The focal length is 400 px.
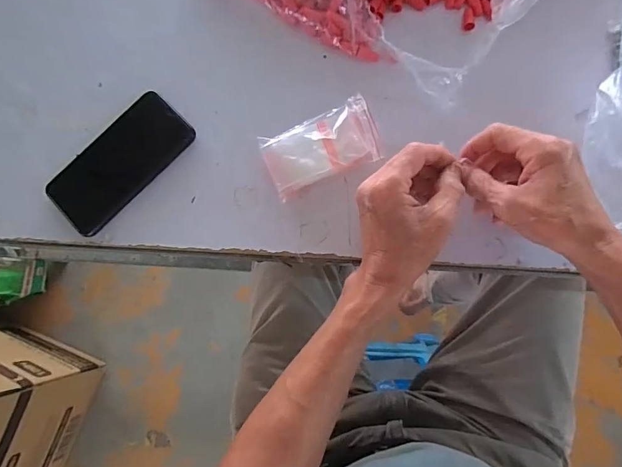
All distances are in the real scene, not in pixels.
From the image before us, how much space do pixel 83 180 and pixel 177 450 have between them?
1.009m

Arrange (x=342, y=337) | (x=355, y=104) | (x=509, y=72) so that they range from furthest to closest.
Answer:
1. (x=509, y=72)
2. (x=355, y=104)
3. (x=342, y=337)

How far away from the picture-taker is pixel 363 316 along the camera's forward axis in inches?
13.15

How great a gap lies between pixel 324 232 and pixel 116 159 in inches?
9.02

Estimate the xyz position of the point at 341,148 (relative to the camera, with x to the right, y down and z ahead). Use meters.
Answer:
(0.031, -0.085, 0.401)

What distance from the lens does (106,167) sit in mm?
417

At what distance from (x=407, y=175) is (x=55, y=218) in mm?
365

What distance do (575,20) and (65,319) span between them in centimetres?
150.3

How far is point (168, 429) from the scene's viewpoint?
1.143 metres

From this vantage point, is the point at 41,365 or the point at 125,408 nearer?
the point at 41,365

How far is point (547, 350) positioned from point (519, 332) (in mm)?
33

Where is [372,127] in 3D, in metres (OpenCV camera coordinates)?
(0.060, -0.103, 0.391)

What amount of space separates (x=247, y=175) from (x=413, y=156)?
0.176 m

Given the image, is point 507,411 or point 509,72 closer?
point 507,411

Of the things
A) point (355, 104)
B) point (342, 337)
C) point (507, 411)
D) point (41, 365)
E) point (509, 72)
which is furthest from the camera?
point (41, 365)

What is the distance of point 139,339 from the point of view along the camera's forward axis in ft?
3.882

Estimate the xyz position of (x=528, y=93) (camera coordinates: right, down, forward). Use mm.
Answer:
(265, -170, 493)

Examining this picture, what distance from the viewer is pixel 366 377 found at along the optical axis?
1.822 ft

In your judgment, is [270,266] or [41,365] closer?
[270,266]

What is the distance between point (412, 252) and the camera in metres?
0.325

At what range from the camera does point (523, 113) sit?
505 millimetres

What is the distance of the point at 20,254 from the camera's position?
111.0 centimetres

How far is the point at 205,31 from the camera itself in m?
0.517
